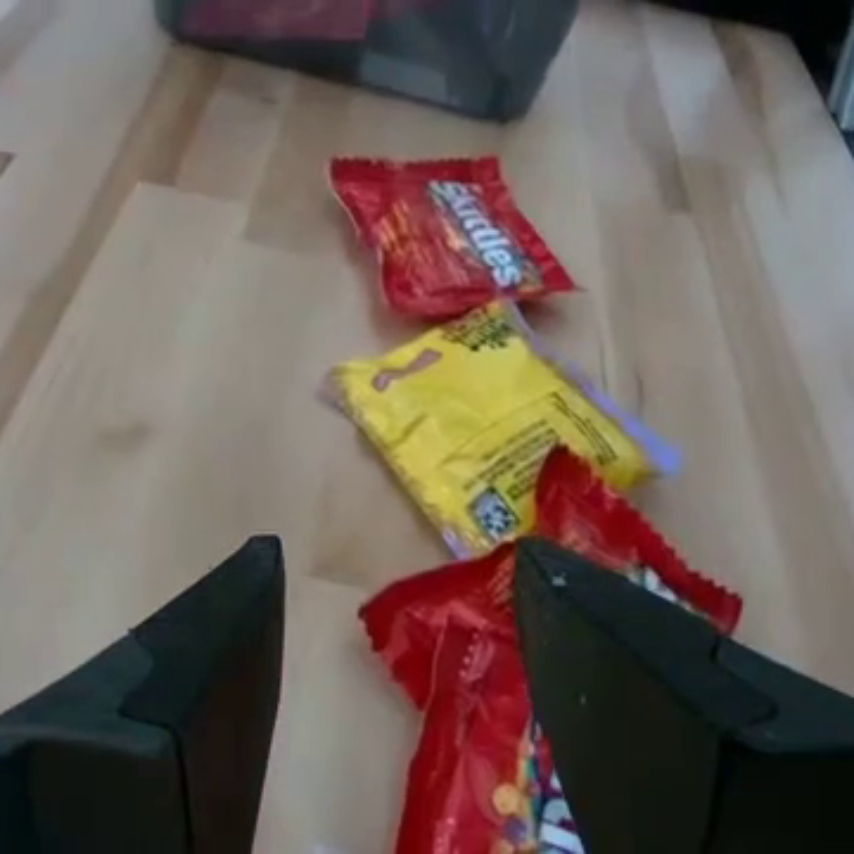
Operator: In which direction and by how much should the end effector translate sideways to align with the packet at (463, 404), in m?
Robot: 0.026 m to the right
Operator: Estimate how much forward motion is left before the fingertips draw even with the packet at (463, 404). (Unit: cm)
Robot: 10.8 cm
